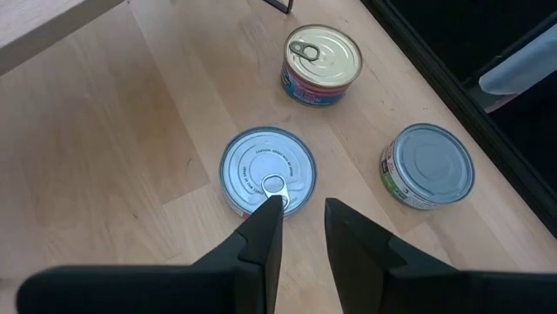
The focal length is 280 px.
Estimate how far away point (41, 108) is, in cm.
26.6
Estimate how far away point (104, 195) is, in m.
0.24
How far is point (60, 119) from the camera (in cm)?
26.5
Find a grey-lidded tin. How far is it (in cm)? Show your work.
Pixel: (267, 162)
Endpoints: (219, 172), (316, 172)
Span in pixels = 316 - 219 = 97 px
True span ≈ 8.4 cm
Distance from the camera = focal length × true span / span in pixels = 280 × 8.4 / 97 = 24.2 cm
